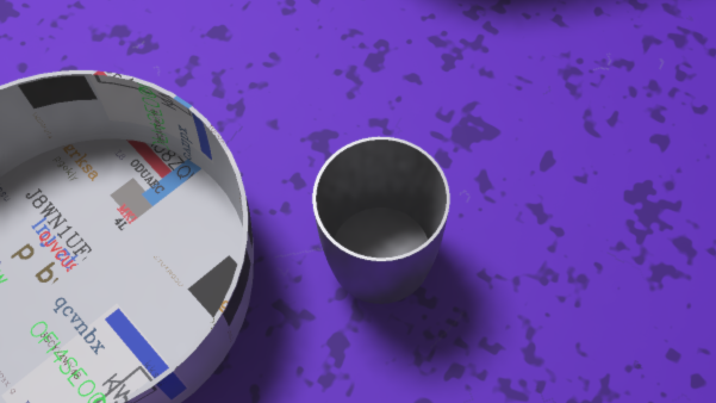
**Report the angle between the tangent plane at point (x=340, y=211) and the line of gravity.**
about 6 deg

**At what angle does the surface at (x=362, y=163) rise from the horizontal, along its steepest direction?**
about 89 deg

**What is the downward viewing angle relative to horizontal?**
about 65 deg

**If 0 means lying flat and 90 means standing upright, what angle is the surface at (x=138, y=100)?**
about 87 deg

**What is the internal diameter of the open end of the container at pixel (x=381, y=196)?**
about 4.4 cm

